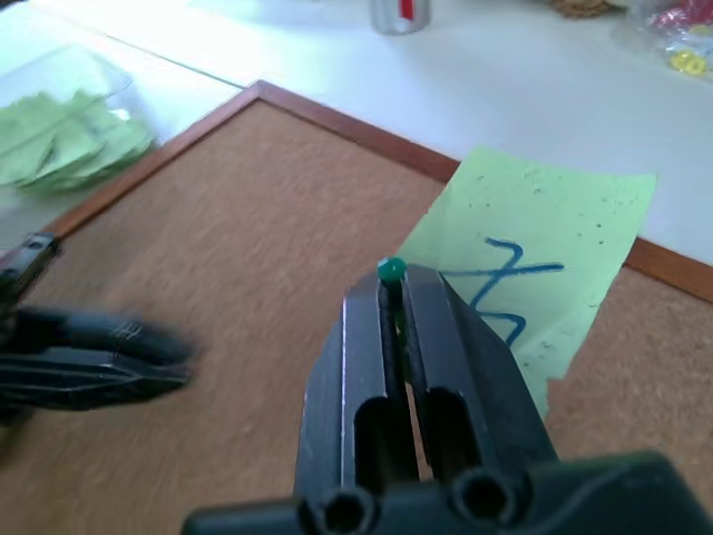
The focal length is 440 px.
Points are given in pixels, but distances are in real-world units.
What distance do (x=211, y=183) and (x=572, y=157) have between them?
0.231 meters

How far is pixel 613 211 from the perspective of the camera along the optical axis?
12.6 centimetres

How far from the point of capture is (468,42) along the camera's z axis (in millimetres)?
370

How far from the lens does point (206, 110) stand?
35.0 cm

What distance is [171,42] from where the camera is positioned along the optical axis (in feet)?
1.403

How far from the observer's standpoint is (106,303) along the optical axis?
23.1 cm

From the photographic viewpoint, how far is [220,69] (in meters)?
0.383

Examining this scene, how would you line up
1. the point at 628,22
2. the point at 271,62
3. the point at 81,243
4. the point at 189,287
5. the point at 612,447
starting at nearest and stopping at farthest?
the point at 612,447 → the point at 189,287 → the point at 81,243 → the point at 628,22 → the point at 271,62

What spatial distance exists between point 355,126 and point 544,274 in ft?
0.699

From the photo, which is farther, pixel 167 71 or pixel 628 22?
pixel 167 71

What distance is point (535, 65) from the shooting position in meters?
0.343

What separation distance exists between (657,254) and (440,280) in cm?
18.3

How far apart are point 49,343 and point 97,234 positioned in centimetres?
10.3

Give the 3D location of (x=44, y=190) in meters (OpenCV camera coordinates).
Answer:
(-0.199, -0.050, 0.281)

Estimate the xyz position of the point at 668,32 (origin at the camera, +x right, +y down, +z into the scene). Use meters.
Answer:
(0.218, -0.161, 0.298)

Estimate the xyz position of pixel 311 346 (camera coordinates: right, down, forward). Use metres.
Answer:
(-0.019, 0.036, 0.203)

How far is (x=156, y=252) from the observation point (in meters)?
0.249

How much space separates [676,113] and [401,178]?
0.199 m

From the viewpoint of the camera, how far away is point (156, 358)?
195mm

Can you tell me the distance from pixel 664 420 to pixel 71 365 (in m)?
0.235

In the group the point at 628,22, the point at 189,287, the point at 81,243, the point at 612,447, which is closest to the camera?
the point at 612,447

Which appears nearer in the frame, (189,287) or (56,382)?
(56,382)

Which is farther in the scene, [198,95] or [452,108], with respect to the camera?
[198,95]
